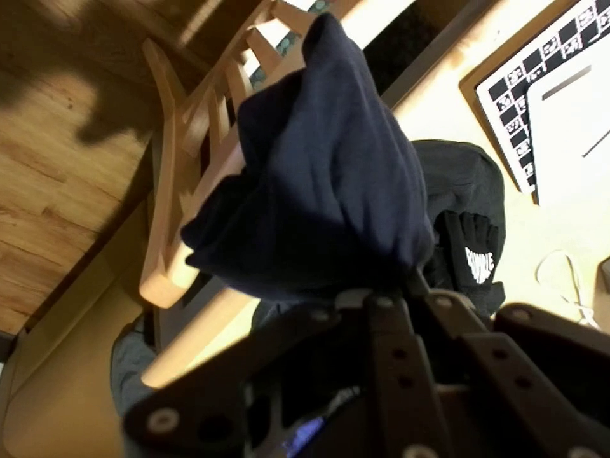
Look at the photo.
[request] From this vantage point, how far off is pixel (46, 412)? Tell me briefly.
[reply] Its depth is about 39.9 inches.
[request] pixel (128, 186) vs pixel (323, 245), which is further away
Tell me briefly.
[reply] Pixel (128, 186) is the more distant one.
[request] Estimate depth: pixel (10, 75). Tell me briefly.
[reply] Depth: 41.0 inches.
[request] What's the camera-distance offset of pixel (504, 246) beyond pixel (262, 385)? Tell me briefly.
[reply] Close to 22.7 inches.
